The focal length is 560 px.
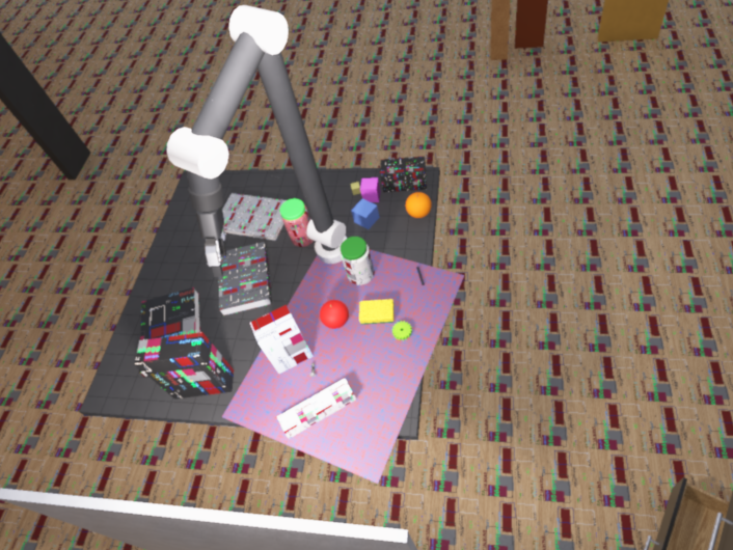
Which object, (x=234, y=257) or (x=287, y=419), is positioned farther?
(x=234, y=257)

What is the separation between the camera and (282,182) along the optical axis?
178.6cm

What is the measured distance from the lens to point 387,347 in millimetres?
1399

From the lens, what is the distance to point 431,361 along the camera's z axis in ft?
7.839

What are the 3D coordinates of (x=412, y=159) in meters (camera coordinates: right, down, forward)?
(0.135, -0.339, 1.644)

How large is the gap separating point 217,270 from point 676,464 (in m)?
1.789

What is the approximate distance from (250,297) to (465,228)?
149.7 cm

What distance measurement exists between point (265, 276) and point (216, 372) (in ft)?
1.070

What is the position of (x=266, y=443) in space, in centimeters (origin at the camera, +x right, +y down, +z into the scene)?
(-40.5, 68.2, 230.8)

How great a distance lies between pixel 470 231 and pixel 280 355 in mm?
1612

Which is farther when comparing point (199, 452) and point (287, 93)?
point (199, 452)

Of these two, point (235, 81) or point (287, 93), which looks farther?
point (287, 93)

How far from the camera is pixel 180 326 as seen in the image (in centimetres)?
149.9

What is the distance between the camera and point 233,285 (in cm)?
154.9

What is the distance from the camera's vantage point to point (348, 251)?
1426mm

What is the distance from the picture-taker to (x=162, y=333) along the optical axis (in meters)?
1.495

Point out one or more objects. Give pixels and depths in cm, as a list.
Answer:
- sponge (377,311): 143.2 cm
- jar (357,260): 142.7 cm
- block (371,190): 163.3 cm

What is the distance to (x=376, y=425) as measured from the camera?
4.237 feet
